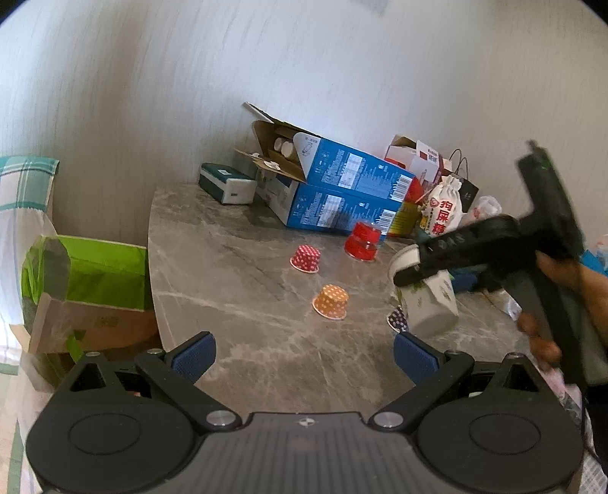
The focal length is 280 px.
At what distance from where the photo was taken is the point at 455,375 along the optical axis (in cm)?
7.7

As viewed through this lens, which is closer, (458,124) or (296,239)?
(296,239)

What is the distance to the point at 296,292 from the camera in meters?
0.407

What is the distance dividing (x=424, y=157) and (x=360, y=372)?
33.59 inches

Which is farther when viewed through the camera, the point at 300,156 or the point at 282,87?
the point at 282,87

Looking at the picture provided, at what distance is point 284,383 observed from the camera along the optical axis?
0.260 m

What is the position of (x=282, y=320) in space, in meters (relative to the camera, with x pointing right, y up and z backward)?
(-0.025, -0.062, -0.344)

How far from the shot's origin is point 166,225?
459 mm

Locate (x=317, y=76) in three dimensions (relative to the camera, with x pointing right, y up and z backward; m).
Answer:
(0.041, 0.556, -0.681)

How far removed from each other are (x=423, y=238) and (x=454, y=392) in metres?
0.687

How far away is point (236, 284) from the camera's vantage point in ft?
1.241

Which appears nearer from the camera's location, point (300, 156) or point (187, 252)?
point (187, 252)

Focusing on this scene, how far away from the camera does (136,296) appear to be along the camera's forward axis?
0.400m

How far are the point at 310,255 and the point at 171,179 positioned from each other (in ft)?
1.526

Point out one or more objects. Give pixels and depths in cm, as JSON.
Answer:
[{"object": "red cup", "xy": [363, 241], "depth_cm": 57.5}, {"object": "grey marble table", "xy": [236, 266], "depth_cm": 41.7}]

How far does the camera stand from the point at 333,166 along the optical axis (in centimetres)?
56.7

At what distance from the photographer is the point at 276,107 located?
688 mm

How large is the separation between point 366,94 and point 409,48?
27.5cm
